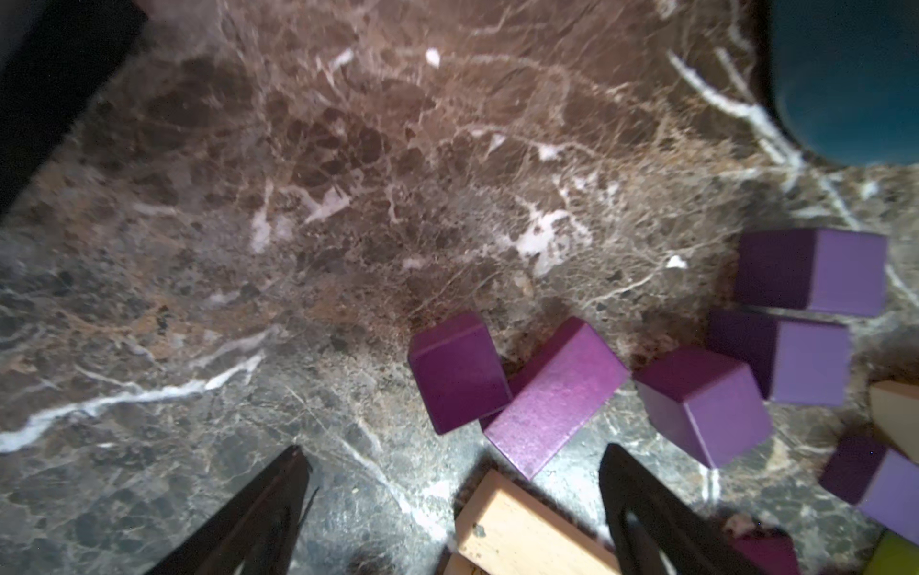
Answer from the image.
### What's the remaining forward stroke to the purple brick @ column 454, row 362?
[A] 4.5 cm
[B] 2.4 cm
[B]

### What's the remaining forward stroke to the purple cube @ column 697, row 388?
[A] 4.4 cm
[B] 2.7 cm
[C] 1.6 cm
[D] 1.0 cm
[B]

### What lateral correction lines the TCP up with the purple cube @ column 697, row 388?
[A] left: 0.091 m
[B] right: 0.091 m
[B]

